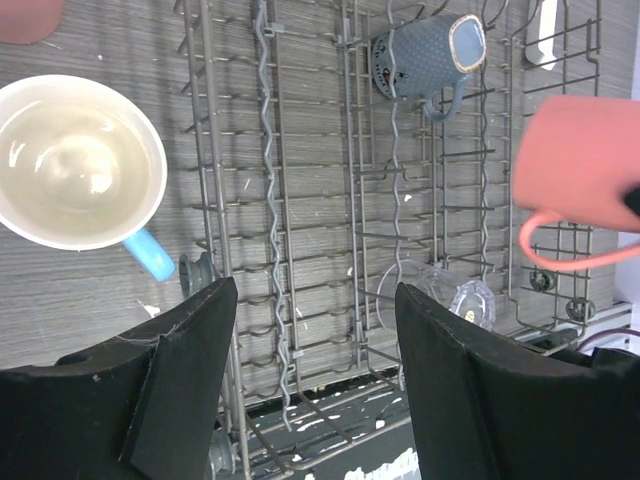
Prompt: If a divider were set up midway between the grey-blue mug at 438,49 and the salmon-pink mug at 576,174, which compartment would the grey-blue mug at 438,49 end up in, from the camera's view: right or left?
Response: left

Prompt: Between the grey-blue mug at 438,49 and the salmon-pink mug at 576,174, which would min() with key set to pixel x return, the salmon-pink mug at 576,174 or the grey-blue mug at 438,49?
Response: the grey-blue mug

